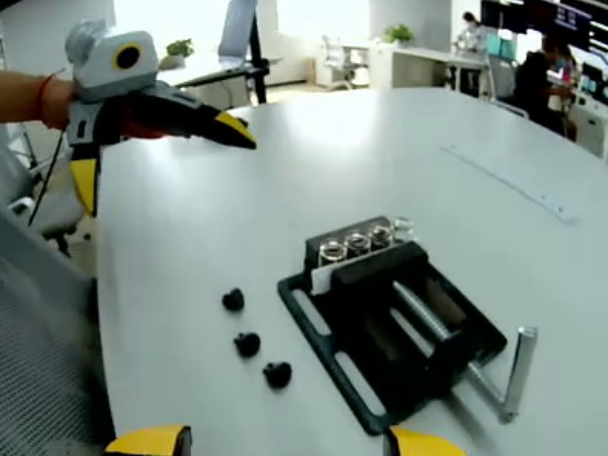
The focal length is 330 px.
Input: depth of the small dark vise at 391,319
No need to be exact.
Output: 23cm
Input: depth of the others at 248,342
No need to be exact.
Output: 22cm
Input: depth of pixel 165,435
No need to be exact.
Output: 8cm
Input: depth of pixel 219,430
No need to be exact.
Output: 17cm
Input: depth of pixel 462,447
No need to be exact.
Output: 16cm
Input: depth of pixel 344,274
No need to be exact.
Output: 23cm
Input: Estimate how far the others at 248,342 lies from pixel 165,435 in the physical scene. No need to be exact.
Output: 14cm
